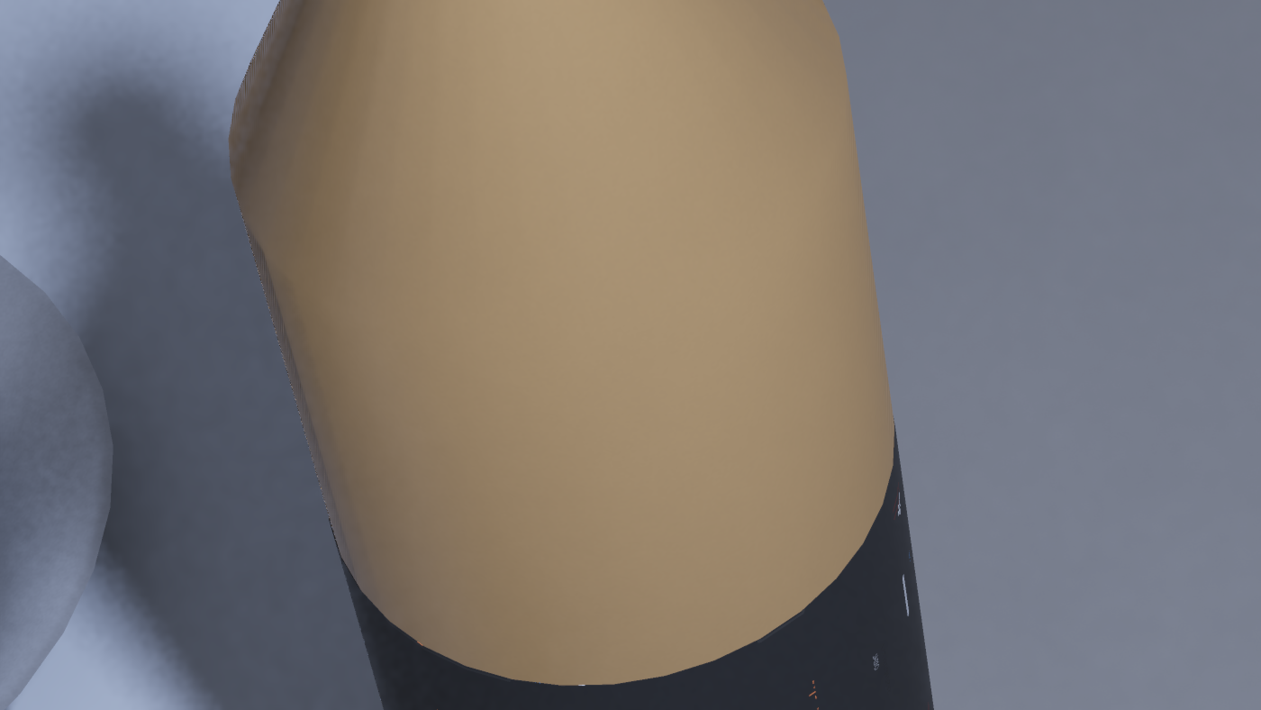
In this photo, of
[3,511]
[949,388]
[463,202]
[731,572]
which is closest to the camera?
[463,202]

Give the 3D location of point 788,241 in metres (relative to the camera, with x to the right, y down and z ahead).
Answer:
(0.022, -0.016, 0.632)

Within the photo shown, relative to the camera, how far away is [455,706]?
69.7cm

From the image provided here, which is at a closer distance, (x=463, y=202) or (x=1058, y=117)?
(x=463, y=202)

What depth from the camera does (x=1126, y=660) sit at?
67.80 inches

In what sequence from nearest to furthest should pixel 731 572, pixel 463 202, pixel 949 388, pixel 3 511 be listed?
pixel 463 202, pixel 731 572, pixel 3 511, pixel 949 388

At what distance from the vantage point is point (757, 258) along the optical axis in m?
0.628

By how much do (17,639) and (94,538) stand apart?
25 mm

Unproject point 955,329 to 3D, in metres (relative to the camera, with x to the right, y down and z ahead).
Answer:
(0.129, -0.010, 1.839)

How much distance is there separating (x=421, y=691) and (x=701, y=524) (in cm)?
6.7

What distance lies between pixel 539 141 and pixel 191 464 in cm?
32.5

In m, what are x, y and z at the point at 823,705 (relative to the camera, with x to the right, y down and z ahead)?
(0.029, 0.053, 0.703)

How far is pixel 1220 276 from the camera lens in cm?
183.9

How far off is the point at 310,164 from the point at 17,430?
11.97 inches

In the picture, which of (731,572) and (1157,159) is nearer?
(731,572)

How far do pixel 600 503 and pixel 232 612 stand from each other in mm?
262

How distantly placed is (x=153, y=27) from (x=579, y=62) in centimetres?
41.1

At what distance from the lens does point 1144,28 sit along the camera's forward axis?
1.933m

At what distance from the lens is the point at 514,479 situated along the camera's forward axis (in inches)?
25.37

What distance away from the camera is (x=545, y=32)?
1.990 feet

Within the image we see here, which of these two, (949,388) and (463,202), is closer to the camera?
(463,202)

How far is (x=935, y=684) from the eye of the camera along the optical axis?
1727 millimetres

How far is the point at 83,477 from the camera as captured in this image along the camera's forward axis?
90.1cm
